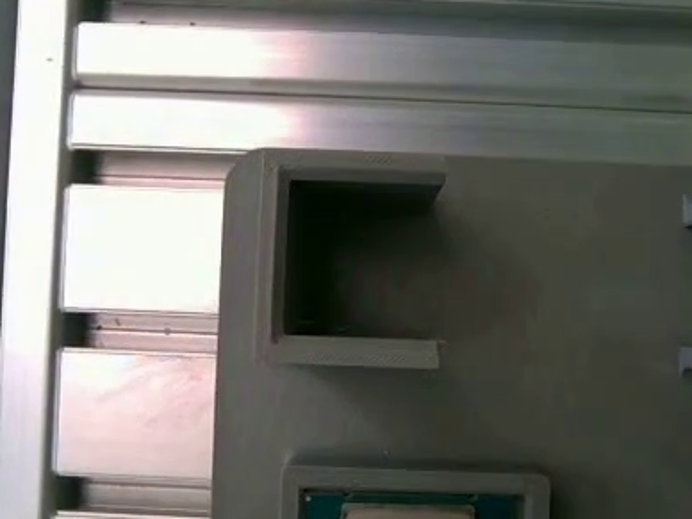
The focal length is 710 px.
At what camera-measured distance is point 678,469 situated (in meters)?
0.160

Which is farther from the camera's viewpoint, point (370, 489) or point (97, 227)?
point (97, 227)

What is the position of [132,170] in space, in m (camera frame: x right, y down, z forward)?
(-0.053, -0.022, 0.179)

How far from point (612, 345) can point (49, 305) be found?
135 millimetres

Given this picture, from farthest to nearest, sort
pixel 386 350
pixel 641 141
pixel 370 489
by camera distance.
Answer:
pixel 641 141 → pixel 370 489 → pixel 386 350

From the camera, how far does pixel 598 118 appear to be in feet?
0.570

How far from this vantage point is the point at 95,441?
0.171 m

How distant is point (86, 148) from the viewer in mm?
178

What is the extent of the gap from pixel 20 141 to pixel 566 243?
0.441 feet

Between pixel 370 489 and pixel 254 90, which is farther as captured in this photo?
pixel 254 90

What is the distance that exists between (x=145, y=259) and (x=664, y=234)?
12.4cm

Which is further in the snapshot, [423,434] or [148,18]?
[148,18]

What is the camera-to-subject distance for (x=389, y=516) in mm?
148

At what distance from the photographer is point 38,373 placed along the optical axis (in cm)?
17.2

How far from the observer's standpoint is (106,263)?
0.571 feet

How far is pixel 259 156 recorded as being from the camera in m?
0.170

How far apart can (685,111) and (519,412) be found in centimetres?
8.5

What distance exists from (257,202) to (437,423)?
6.6cm

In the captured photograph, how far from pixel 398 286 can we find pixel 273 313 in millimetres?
46

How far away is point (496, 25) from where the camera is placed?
178 millimetres

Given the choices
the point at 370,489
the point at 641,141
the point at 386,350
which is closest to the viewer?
the point at 386,350

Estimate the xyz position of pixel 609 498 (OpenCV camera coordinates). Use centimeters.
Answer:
(6.1, 5.5, 15.9)

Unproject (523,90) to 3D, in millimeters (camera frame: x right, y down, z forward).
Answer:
(44, -41, 175)
